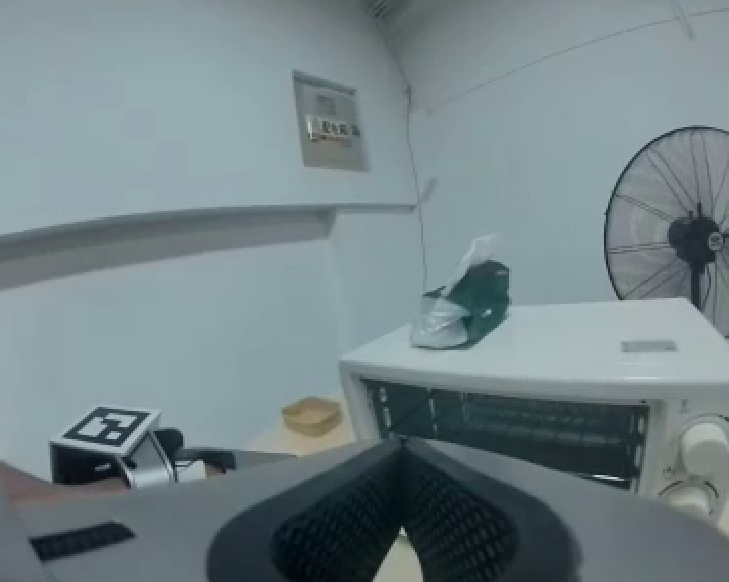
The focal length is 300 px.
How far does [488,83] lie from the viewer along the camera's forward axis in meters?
1.545

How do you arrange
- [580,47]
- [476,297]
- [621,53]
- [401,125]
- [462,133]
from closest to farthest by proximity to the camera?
[476,297], [621,53], [580,47], [462,133], [401,125]

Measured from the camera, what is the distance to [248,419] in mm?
1370

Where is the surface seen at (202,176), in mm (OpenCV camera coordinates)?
(-673, -467, 1165)

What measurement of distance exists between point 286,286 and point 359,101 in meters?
1.218

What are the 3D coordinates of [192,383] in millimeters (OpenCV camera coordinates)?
(-753, 394, 1230)

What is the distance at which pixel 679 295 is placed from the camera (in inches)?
30.86

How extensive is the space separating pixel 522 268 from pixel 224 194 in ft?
5.175

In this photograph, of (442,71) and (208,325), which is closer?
(208,325)

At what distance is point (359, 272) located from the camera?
68.98 inches

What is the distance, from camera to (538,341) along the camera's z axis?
28.5 centimetres

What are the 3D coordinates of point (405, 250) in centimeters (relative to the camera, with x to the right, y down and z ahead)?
(26.8, -26.7, 197.7)

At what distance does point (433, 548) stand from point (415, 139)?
7.360 feet

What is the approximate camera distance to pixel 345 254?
1.699m

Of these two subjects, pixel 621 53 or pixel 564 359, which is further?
pixel 621 53

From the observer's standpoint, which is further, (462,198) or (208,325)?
(462,198)

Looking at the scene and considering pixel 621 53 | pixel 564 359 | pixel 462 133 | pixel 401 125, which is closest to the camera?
pixel 564 359

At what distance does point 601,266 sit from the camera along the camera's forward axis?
1.291 meters

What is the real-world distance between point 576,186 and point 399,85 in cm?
143.0

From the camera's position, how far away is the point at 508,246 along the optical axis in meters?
1.650

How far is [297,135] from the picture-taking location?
145.9 cm

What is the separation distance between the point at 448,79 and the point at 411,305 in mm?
1533

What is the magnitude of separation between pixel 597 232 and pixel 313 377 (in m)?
1.687
